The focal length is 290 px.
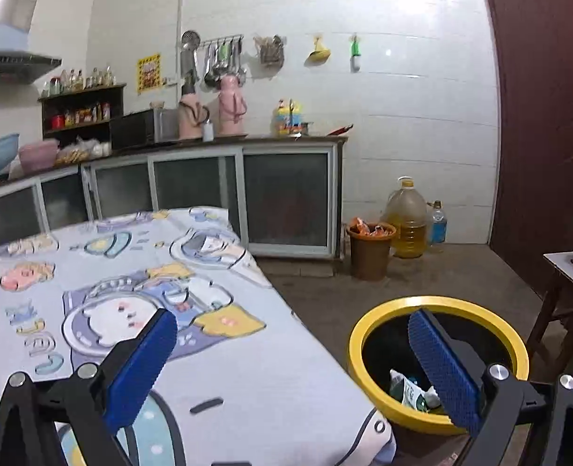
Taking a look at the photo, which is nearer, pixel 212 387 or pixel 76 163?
pixel 212 387

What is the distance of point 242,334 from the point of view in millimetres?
316

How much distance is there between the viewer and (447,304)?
1.406 feet

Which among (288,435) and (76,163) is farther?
(76,163)

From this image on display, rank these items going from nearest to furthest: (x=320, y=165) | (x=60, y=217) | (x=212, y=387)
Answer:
(x=212, y=387) < (x=320, y=165) < (x=60, y=217)

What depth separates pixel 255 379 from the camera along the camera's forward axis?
9.71 inches

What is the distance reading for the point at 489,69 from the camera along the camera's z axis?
140.8 centimetres

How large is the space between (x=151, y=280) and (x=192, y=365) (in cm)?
23.2

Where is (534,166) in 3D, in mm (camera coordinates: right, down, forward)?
(1424, -379, 1165)

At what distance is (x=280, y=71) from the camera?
5.704 feet

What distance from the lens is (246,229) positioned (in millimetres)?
1552

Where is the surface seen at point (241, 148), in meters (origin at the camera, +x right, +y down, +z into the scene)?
(-0.228, -0.426, 1.400)

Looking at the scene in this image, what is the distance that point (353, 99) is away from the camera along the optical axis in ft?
5.630

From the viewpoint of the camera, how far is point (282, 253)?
153.3cm

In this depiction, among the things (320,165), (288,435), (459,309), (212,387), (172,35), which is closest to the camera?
(288,435)

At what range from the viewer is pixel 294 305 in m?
1.308

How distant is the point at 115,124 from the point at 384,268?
2.067 m

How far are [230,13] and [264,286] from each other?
6.902 feet

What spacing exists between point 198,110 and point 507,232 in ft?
7.369

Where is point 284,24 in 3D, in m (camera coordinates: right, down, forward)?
(-0.023, -1.439, 1.616)

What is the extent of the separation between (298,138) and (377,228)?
0.661 meters

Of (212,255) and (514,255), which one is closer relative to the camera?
(212,255)

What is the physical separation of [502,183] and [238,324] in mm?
2060
